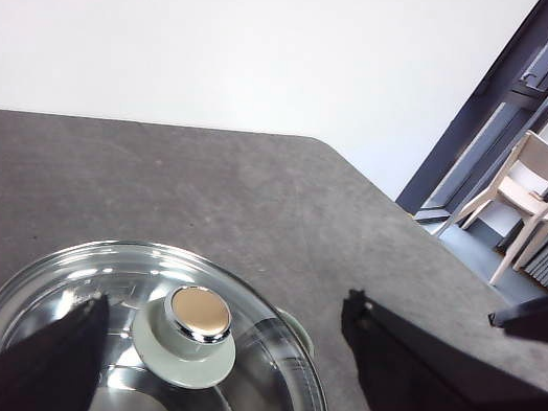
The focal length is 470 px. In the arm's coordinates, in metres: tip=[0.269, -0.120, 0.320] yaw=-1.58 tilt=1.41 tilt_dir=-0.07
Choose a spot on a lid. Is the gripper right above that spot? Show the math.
Lid: pixel (209, 379)
Where the gripper would land: below the picture
Error right in the picture ≈ 0.041 m
Error up in the picture ≈ 0.093 m
Picture right, in the arm's axes = (cos(yaw), sin(yaw)) = (cos(-1.58), sin(-1.58)) = (-0.009, -1.000)
Picture up, in the arm's axes = (-sin(yaw), cos(yaw)) = (1.000, -0.009)
Move = error right × picture right + error up × picture up = 0.041 × (-0.009, -1.000) + 0.093 × (1.000, -0.009) = (0.093, -0.042) m
New position = tip + move = (0.269, -0.120) + (0.093, -0.042) = (0.362, -0.162) m
Length of the move = √(0.093² + (-0.042)²) = 0.102 m
Lined up (within 0.02 m)? 0.102 ≥ 0.02, so no
